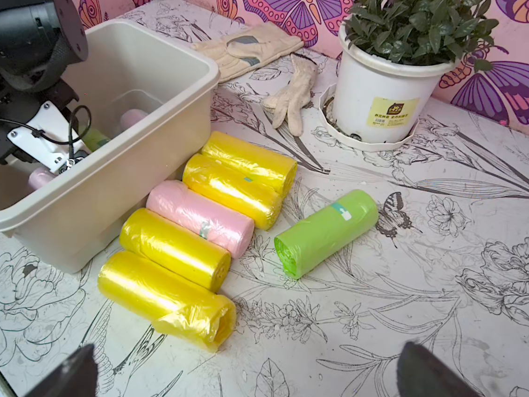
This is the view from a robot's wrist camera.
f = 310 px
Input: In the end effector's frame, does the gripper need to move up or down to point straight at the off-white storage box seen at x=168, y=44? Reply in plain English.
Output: To aim directly at the off-white storage box seen at x=168, y=44, the end effector must shift, in its own frame, up.
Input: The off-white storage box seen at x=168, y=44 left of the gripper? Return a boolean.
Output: true
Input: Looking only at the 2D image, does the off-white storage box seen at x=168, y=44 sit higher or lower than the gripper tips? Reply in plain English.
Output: The off-white storage box seen at x=168, y=44 is higher in the 2D image.
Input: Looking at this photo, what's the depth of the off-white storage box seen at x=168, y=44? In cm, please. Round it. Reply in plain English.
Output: The z-distance from the camera to the off-white storage box seen at x=168, y=44 is 42 cm.
